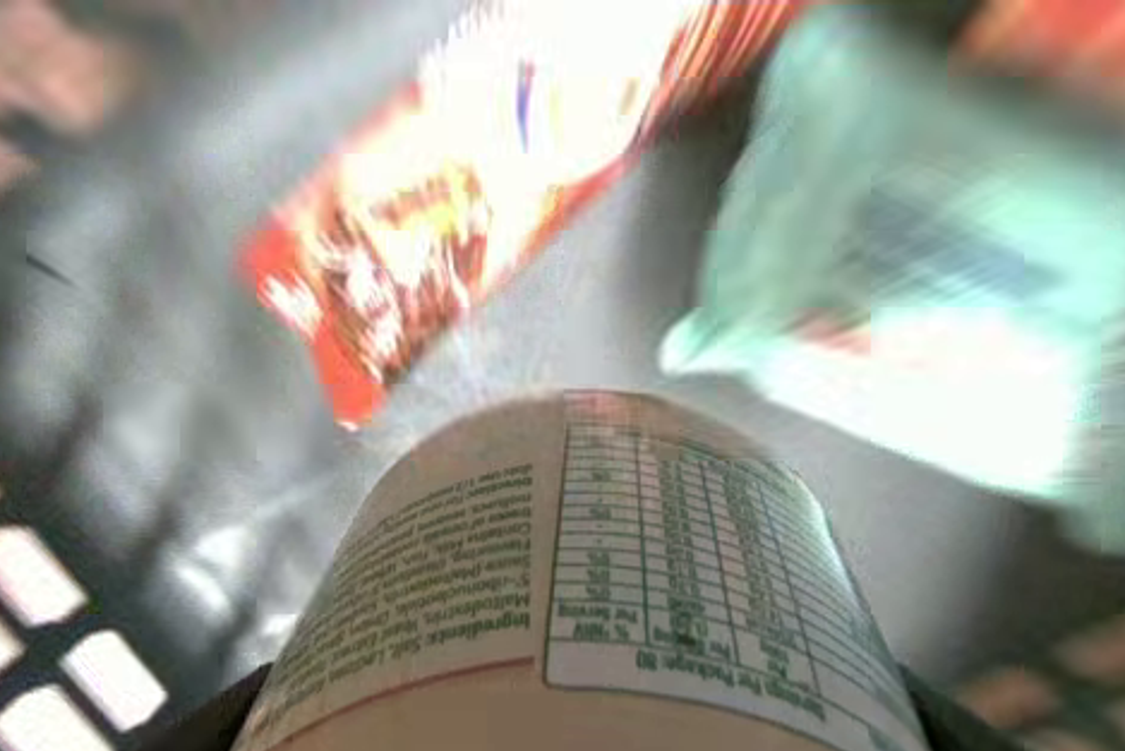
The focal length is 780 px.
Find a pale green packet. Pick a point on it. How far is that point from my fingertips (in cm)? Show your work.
Where the fingertips would meet: at (561, 709), depth: about 9.5 cm
Pale green packet: at (999, 296), depth: about 17.1 cm
Ahead = object depth - fingertip depth = 17.1 - 9.5 = 7.6 cm
Right of the fingertips: about 9.6 cm
Down from the fingertips: about -6.4 cm
Total distance = sqrt(ahead^2 + right^2 + down^2) = sqrt(7.6^2 + 9.6^2 + (-6.4)^2) = 13.8 cm
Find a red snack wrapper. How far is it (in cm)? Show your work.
Pixel: (555, 80)
Opposite edges: (430, 54), (575, 211)
Size in pixels = sqrt((575 - 430)^2 + (211 - 54)^2) = 214 px
Physical size: about 4.6 cm
Distance = focal length * physical size / size in pixels = 780 * 4.6 / 214 = 16.8 cm
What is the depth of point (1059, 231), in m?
0.169
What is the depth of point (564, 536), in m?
0.073
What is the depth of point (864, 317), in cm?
17.1
